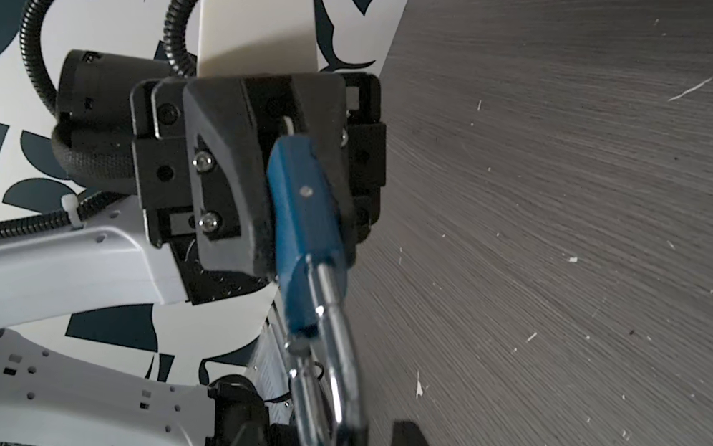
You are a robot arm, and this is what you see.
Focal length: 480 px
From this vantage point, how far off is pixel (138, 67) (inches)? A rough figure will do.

About 9 in.

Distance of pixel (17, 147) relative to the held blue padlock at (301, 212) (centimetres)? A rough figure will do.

My estimate is 66 cm.

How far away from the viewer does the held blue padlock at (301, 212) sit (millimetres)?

It's 108 mm away.

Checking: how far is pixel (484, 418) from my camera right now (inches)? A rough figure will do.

The camera is 14 in from pixel (484, 418).

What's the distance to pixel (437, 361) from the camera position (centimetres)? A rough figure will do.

Roughly 43 cm from the viewpoint.

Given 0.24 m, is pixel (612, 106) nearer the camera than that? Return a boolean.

False

